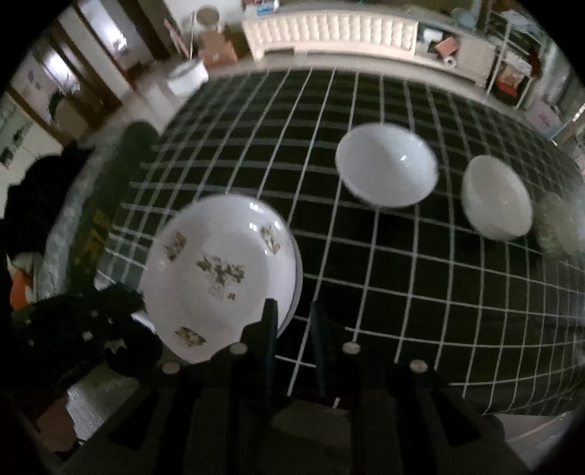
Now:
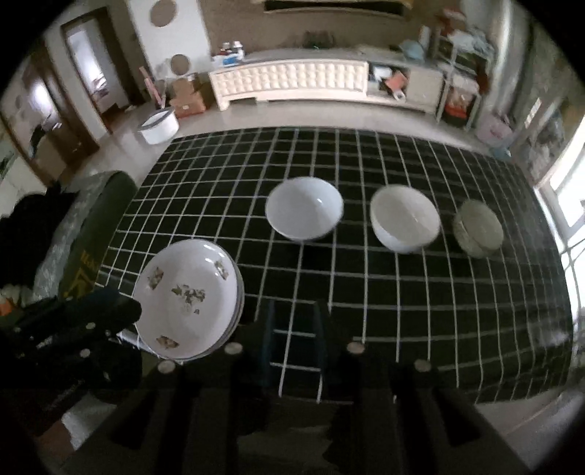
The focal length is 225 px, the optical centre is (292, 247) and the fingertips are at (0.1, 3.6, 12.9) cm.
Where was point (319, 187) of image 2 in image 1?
[404, 141]
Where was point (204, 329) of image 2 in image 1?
[241, 322]
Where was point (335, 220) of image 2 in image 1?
[426, 186]
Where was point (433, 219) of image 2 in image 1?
[527, 206]
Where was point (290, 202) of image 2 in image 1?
[366, 156]
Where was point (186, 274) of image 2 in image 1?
[218, 242]
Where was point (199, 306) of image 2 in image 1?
[235, 288]
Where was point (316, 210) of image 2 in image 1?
[400, 169]
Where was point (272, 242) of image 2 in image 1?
[337, 204]
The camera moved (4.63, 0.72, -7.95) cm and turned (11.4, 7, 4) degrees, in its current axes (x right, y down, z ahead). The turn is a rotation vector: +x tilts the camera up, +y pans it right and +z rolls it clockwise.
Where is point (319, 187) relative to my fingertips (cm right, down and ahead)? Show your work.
Match in image 1: (404, 141)
Lens distortion: too large to triangulate
Depth by eye ≈ 33.7 cm
Right of the camera ≈ 4.2 cm
Down from the camera ≈ -9.2 cm
Offset = (right, down, depth) - fingertips = (4.2, -9.2, 33.7) - (0.1, 3.6, 12.9) = (4.1, -12.8, 20.8) cm
Would closing now pinch that exact spot? no
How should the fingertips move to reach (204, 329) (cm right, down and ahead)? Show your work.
Match in image 1: (241, 322)
Lens distortion: too large to triangulate
Depth by eye ≈ 25.8 cm
Right of the camera ≈ -11.3 cm
Down from the camera ≈ 10.5 cm
Offset = (right, down, depth) - fingertips = (-11.3, 10.5, 25.8) - (0.1, 3.6, 12.9) = (-11.4, 6.9, 12.9) cm
Would closing now pinch that exact spot? no
